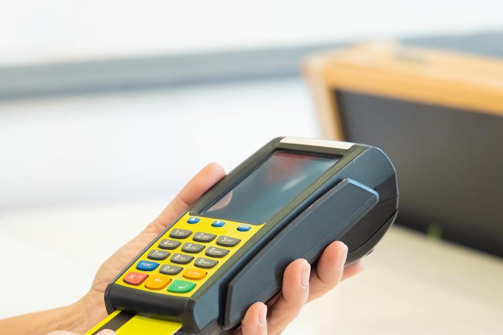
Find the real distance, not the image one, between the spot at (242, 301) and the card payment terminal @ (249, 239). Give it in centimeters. roughly 3.5 cm
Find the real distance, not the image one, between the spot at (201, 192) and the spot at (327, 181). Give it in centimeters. roughly 9.6 cm
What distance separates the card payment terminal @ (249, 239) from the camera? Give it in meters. roughly 0.900 m
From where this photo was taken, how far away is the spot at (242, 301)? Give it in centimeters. roughly 89.2 cm
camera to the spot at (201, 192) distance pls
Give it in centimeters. roughly 98.6 cm
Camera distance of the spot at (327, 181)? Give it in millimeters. roughly 918 mm
